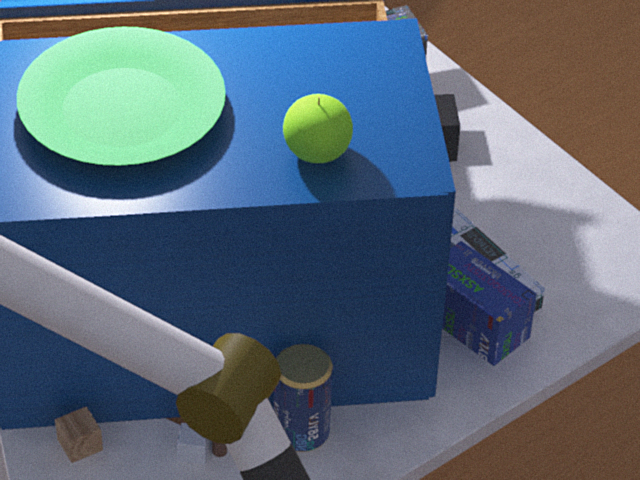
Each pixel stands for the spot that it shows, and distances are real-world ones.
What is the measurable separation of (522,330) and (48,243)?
2.040 feet

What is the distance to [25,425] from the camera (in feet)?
7.53

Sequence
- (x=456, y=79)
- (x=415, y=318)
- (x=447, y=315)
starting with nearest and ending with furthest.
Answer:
(x=415, y=318) < (x=447, y=315) < (x=456, y=79)

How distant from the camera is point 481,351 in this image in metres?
2.38

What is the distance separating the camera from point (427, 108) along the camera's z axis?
2.19m

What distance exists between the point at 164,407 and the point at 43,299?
639 millimetres

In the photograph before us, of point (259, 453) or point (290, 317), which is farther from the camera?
point (290, 317)

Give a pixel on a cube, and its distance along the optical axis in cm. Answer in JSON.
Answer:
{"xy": [191, 446], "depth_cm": 224.5}

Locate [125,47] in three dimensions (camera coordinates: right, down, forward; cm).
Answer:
(-22.1, -21.9, 223.5)

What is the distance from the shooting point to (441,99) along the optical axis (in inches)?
103.15

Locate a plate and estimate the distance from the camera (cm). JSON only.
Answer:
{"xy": [120, 96], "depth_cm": 219.1}

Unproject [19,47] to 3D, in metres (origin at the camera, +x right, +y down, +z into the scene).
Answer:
(-0.344, -0.221, 2.252)

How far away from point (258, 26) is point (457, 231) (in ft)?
1.20

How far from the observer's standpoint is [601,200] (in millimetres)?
2587

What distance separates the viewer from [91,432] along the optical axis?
7.368ft

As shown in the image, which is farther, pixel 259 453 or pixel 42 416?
pixel 42 416

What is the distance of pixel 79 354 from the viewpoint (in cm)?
221.7

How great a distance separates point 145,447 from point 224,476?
10.2 centimetres

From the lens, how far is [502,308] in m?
2.34
